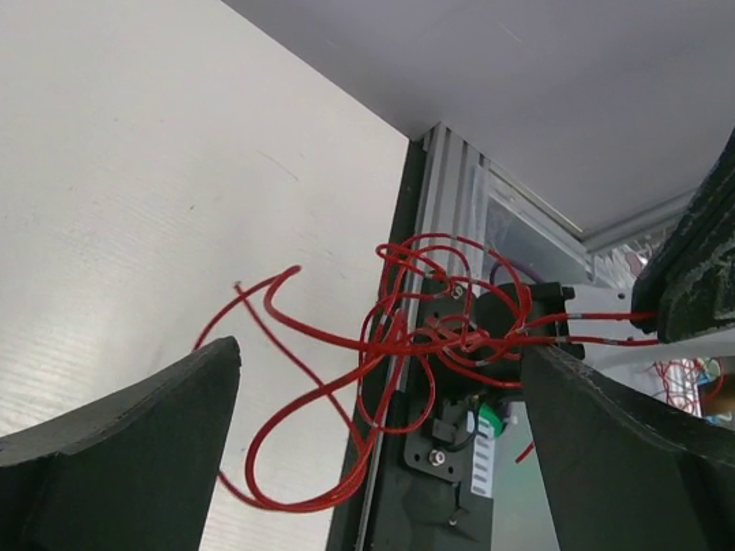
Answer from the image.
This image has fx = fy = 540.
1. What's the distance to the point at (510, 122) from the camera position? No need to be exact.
63 centimetres
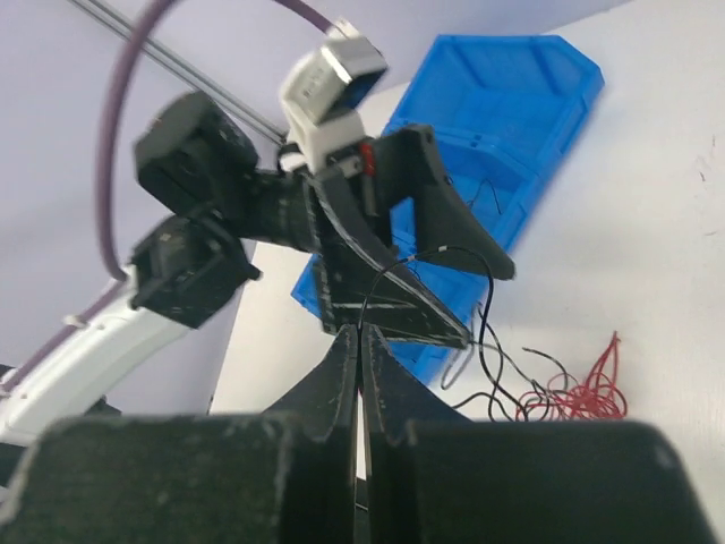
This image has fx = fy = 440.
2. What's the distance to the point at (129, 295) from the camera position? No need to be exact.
33 centimetres
